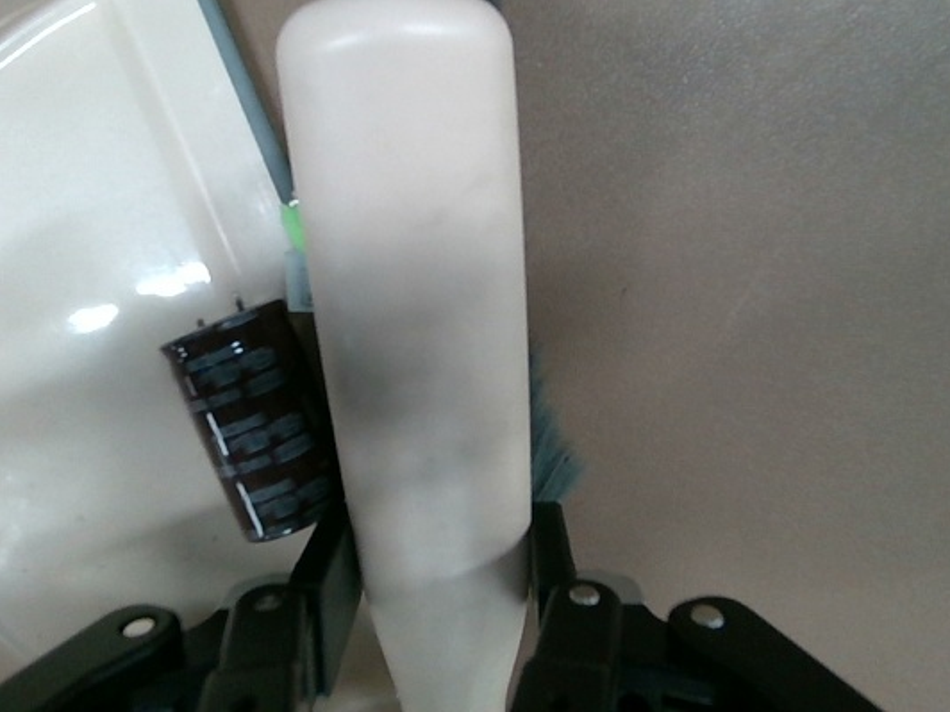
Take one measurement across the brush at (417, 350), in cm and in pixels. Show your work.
Actual size ≈ 3.9 cm
Edge pixels: (322, 358), (527, 341)
Size in the image = √((527 − 322)² + (358 − 341)²) = 206 px
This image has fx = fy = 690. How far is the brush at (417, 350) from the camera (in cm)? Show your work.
Distance from the camera = focal length × actual size / size in the image = 690 × 3.9 / 206 = 13.1 cm
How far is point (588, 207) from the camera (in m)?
0.177
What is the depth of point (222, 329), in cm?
16.2
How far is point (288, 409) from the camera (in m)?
0.164
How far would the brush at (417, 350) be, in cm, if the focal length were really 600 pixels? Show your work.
Distance from the camera = focal length × actual size / size in the image = 600 × 3.9 / 206 = 11.4 cm
